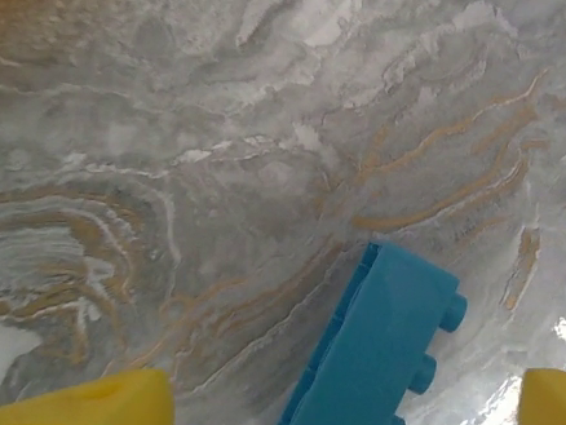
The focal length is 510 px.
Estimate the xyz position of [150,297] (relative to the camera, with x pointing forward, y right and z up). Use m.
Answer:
(0.145, -0.036, -0.024)

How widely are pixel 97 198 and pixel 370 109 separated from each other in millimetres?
80

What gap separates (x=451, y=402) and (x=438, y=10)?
0.112m

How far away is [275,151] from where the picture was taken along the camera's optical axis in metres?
0.144

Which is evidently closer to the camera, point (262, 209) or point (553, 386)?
point (553, 386)

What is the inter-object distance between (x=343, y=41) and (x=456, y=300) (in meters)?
0.079

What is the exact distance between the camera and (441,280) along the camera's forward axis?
0.356ft

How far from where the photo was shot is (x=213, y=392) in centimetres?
14.3

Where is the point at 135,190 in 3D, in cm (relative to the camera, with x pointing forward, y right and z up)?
(14.6, -4.1, 0.6)

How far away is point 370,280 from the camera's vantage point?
0.360ft

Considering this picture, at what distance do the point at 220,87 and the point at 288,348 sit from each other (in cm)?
7.6

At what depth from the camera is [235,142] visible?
145mm

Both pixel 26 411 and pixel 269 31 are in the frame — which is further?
pixel 269 31

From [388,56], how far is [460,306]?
7.4 cm

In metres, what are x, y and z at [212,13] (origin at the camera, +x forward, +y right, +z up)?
(0.146, -0.020, 0.057)

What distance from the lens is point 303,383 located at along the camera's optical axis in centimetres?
13.4

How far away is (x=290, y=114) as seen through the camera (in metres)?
0.144

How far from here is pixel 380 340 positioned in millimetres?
110

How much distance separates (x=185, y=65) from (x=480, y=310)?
108 mm

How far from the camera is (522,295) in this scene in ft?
0.451
